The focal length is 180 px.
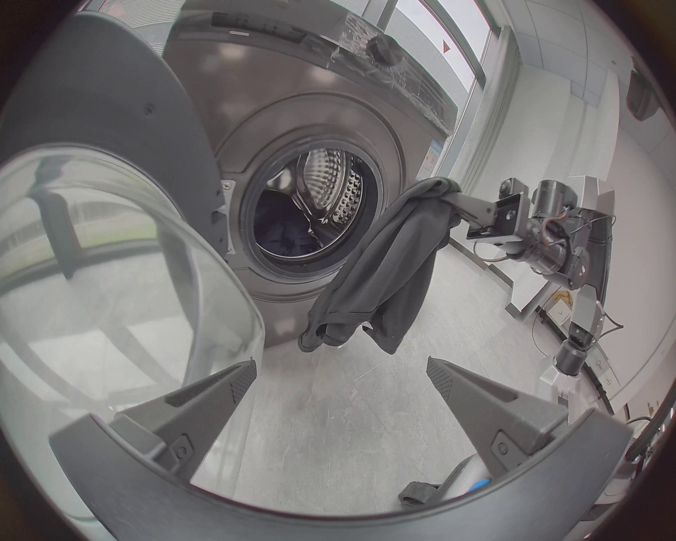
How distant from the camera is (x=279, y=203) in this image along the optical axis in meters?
0.57

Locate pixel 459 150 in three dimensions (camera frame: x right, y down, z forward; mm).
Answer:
(1284, -1259, 1486)

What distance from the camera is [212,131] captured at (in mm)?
165

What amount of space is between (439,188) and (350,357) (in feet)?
2.07

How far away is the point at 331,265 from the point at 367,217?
6.11 inches

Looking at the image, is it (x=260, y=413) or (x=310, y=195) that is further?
(x=310, y=195)

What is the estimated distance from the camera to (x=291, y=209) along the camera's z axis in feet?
2.00

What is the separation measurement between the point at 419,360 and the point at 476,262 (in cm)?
204.6

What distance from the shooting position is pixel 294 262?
18.65 inches

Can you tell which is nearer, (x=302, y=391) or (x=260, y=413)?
(x=260, y=413)

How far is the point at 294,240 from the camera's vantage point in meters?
0.53

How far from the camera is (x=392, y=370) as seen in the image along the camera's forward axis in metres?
0.64

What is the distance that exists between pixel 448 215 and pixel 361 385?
0.60 meters

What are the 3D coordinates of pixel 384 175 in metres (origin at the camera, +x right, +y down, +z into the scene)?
(0.102, -0.208, 0.368)

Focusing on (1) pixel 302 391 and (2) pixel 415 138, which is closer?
(2) pixel 415 138

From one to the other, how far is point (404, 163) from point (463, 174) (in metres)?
1.74

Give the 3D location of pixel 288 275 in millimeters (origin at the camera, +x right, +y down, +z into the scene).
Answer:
(-113, 13, 413)

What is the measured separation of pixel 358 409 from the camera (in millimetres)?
494

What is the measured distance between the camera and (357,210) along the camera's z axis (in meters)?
0.48

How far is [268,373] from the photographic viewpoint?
50.8cm

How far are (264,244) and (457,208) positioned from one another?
0.49 metres

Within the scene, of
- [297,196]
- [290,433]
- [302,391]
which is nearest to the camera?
[290,433]

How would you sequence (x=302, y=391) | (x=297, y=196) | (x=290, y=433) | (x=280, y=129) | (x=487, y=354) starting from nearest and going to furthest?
(x=280, y=129)
(x=290, y=433)
(x=302, y=391)
(x=297, y=196)
(x=487, y=354)
